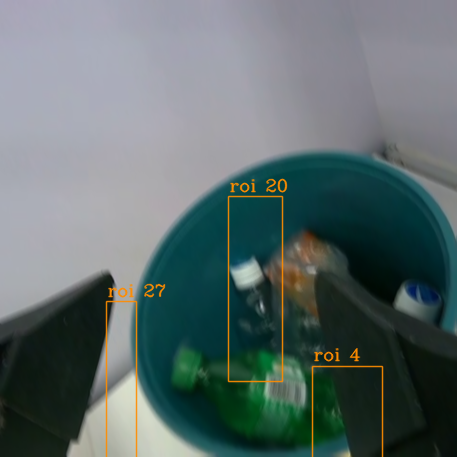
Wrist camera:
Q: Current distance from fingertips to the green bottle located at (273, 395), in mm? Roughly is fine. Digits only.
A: 156
